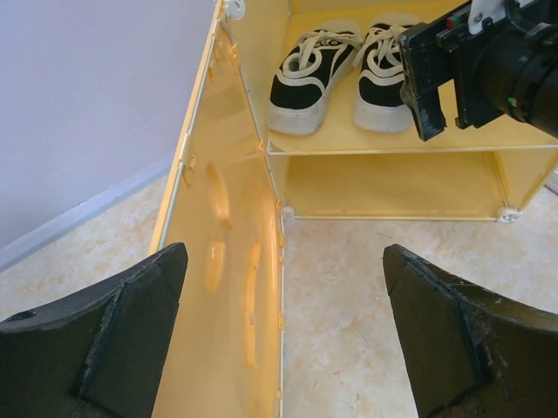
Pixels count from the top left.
Point <354, 118> nearer to the lens than the door at <227, 261>? Return a boolean.
False

Point <431, 175> nearer to the lens than point <365, 147>? Return a boolean.
False

Point <487, 137> nearer to the lens than point <177, 23>? Return a boolean.
True

